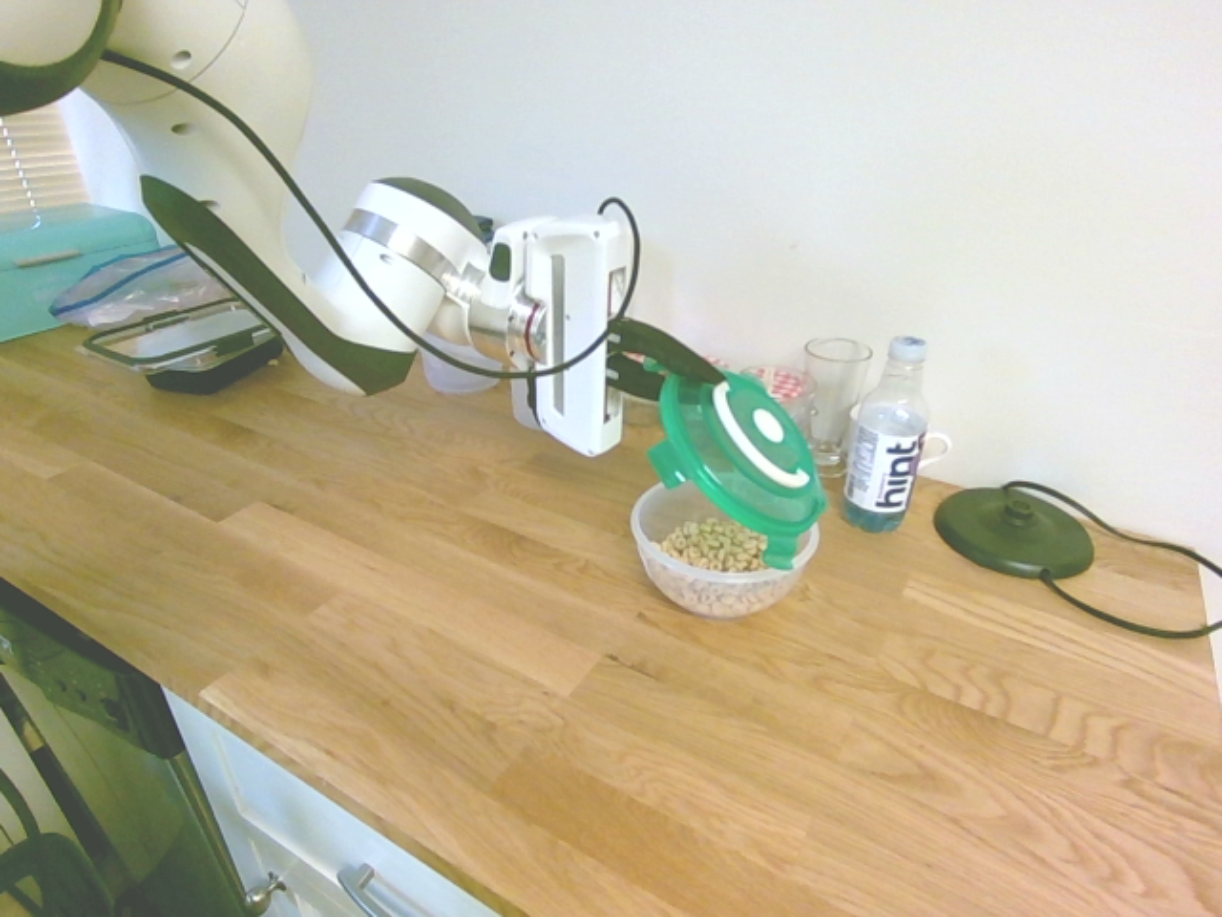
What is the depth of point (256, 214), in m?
0.425
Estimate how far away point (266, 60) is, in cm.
37.1
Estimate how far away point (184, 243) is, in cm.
44.4
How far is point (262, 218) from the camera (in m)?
0.429
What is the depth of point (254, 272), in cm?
45.0
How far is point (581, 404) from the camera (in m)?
0.623
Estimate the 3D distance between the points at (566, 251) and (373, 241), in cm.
14.7
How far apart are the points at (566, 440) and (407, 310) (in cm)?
17.4
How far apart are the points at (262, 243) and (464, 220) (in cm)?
19.3
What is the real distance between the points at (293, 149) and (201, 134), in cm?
5.3
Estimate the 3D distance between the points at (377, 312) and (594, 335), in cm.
16.7
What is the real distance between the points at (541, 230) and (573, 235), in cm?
3.0
